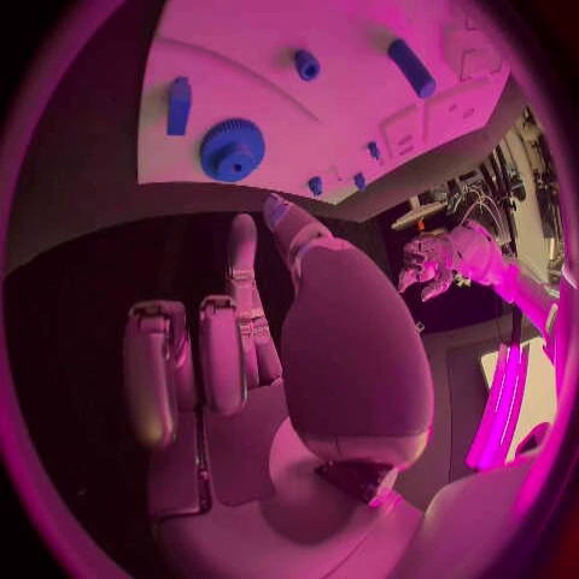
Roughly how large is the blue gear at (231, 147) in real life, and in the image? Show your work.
Physical span ~ 4.7 cm
Opposite edges: (231, 120), (231, 181)
Span in pixels = 181 - 120 = 61 px
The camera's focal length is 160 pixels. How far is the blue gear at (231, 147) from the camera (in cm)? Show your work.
Depth = focal length * physical span / span in pixels = 160 * 4.7 / 61 = 12.3 cm
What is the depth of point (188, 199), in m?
0.178
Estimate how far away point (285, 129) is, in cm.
13.1
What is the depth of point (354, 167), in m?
0.231
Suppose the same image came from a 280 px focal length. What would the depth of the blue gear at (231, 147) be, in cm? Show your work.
Depth = focal length * physical span / span in pixels = 280 * 4.7 / 61 = 21.6 cm
